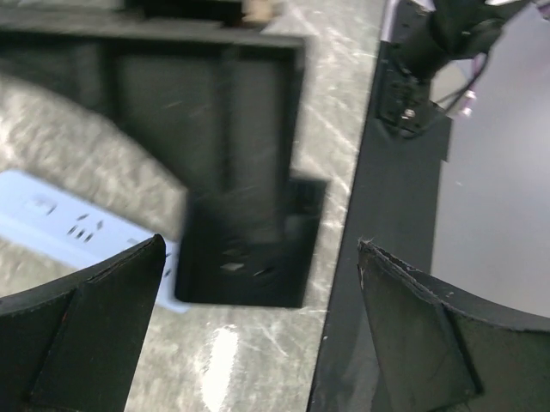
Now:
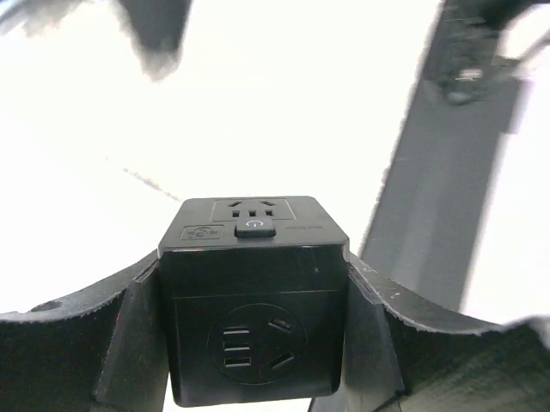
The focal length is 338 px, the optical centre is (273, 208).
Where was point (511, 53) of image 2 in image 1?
[436, 97]
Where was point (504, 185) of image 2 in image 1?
[446, 206]
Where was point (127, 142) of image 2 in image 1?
[107, 184]
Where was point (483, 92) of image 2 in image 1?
[419, 128]
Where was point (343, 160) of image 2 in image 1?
hidden
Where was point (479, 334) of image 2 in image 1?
on the gripper
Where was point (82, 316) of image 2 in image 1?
on the gripper
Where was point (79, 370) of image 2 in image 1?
on the gripper
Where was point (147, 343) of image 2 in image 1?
on the gripper
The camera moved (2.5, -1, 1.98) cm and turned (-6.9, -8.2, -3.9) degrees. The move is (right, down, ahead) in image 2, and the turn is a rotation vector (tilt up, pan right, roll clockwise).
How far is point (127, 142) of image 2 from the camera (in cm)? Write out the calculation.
Match in image 1: (107, 184)
Lens distortion: small
Without the rotation = (107, 184) rotated by (6.9, 8.2, 3.9) degrees = (164, 136)
Shift in x = 164 - 127 = 37 px
Pixels from centre = 164 - 273 = -109 px
Depth = (focal length × move right - pixels from centre × move ahead) / shift = (338 × 2.5 - (-109) × 1.98) / 37 = (845 - (-215.82)) / 37 = 1060.82 / 37 = 28.7 cm
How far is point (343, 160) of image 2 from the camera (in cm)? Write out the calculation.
Match in image 1: hidden, so can't triangulate
Depth by eye ≈ 32.6 cm
